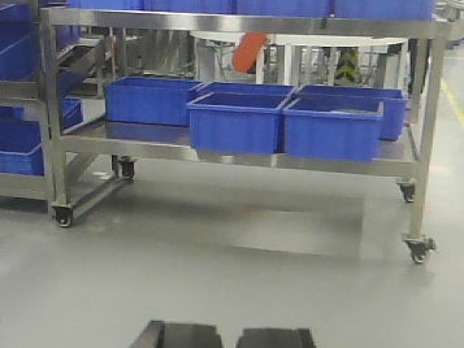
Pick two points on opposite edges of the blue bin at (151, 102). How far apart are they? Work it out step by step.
Actual size ≈ 18.7 cm
Edges: (151, 122), (153, 78)
Apparent size = √((153 − 151)² + (122 − 78)²) = 44 px
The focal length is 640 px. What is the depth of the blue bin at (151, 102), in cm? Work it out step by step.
Distance from the camera = focal length × actual size / apparent size = 640 × 18.7 / 44 = 272.0 cm
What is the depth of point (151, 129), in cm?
265.6
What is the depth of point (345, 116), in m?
2.193
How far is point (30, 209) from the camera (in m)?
2.865
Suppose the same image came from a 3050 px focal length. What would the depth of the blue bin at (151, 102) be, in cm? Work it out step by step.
Distance from the camera = focal length × actual size / apparent size = 3050 × 18.7 / 44 = 1296.2 cm
